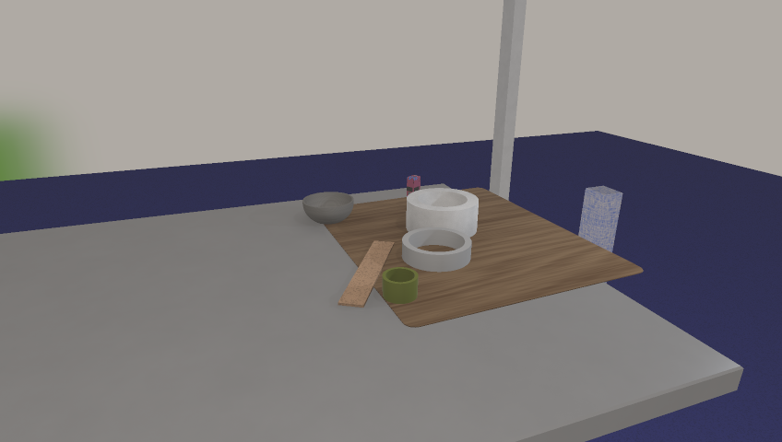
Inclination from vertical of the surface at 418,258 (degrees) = 0
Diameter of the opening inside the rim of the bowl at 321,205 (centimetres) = 7.7
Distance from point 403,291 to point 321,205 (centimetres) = 32.7
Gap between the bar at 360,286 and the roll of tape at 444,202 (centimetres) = 4.3
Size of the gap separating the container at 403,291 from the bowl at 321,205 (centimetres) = 21.2
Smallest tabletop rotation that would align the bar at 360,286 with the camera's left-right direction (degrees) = 79
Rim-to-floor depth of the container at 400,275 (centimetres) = 1.9
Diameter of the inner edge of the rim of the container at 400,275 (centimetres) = 3.4
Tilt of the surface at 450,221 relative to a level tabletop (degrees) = 90
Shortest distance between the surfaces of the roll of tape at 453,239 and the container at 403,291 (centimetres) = 5.0
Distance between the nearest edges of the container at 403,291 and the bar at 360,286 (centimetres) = 1.4
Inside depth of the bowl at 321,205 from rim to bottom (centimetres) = 3.1
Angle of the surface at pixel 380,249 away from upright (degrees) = 90
